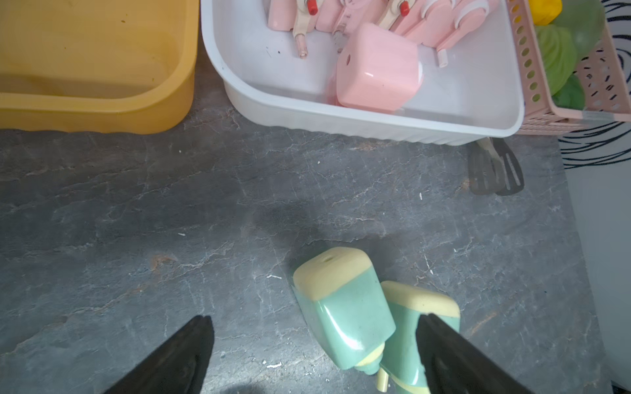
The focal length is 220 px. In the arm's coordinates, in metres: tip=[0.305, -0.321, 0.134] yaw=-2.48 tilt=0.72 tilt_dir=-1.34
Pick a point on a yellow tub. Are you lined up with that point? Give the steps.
Yellow tub: at (97, 60)
Spot straight below the gripper: (267, 277)
Error right in the image ≈ -0.153 m
Error up in the image ≈ 0.178 m
Image right, in the arm's axes = (cos(yaw), sin(yaw)) = (cos(-2.48), sin(-2.48)) = (-0.789, -0.614)
Image up, in the arm's axes = (-sin(yaw), cos(yaw)) = (0.614, -0.789)
Move = error right × image right + error up × image up = -0.153 × (-0.789, -0.614) + 0.178 × (0.614, -0.789) = (0.230, -0.047) m
Goal = tip + move = (0.305, -0.321) + (0.230, -0.047) = (0.535, -0.368) m
Length of the move = √(0.230² + (-0.047)²) = 0.235 m
Lined up (within 0.02 m)? 0.235 ≥ 0.02, so no
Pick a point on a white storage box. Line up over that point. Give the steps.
White storage box: at (465, 105)
Spot straight below the gripper: (267, 277)
Error right in the image ≈ 0.278 m
Error up in the image ≈ 0.215 m
Image right, in the arm's axes = (cos(yaw), sin(yaw)) = (cos(-2.48), sin(-2.48)) = (-0.789, -0.614)
Image up, in the arm's axes = (-sin(yaw), cos(yaw)) = (0.614, -0.789)
Move = error right × image right + error up × image up = 0.278 × (-0.789, -0.614) + 0.215 × (0.614, -0.789) = (-0.087, -0.340) m
Goal = tip + move = (0.305, -0.321) + (-0.087, -0.340) = (0.218, -0.661) m
Length of the move = √((-0.087)² + (-0.340)²) = 0.351 m
Lined up to begin with (within 0.02 m)? 0.351 ≥ 0.02, so no
